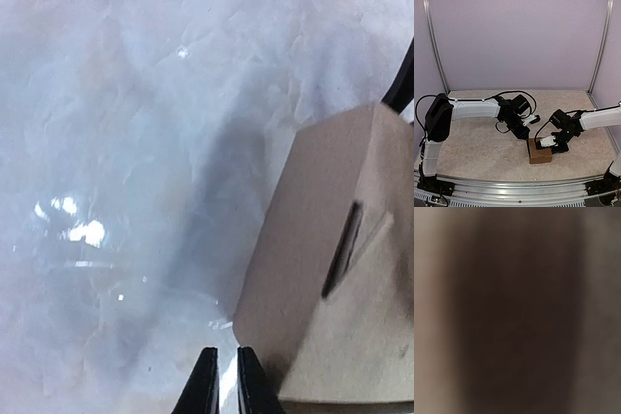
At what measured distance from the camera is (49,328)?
0.415ft

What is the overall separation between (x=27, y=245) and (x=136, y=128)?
0.244ft

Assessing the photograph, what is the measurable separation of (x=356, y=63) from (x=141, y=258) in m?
0.160

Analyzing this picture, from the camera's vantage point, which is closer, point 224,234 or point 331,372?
point 331,372

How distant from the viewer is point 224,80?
0.139 m

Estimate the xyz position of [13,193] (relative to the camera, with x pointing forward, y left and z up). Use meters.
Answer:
(0.123, 0.091, 0.006)

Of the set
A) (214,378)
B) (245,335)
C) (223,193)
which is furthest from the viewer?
(223,193)

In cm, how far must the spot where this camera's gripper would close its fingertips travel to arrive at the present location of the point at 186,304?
4.7

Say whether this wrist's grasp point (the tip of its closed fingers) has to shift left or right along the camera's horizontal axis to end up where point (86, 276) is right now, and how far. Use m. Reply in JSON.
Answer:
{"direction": "left", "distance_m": 0.061}

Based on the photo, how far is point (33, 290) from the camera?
125mm

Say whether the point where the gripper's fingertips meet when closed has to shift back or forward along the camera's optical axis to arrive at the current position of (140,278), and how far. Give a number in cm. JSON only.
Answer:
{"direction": "forward", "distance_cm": 4.0}

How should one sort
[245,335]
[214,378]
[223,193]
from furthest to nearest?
[223,193], [245,335], [214,378]

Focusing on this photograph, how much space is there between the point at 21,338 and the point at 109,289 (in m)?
0.057

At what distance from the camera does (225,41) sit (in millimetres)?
138

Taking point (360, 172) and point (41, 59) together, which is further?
point (41, 59)

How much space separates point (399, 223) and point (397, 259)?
0.038 ft

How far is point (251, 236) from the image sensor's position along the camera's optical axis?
0.142 m

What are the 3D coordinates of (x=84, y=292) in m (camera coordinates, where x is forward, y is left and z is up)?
(0.130, 0.057, -0.039)

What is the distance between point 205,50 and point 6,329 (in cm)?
17.2

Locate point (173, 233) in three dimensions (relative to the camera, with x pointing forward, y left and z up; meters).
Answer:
(0.136, 0.015, -0.012)

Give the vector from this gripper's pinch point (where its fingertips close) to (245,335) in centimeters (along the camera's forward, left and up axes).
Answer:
(2.5, -0.9, -0.3)

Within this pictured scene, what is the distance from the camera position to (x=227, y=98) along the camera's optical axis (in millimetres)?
139

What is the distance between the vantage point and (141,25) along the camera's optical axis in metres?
0.131

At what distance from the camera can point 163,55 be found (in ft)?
0.438

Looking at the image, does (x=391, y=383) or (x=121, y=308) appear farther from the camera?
(x=121, y=308)

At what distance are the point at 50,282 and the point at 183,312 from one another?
2.53 inches

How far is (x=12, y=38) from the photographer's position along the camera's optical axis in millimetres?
120
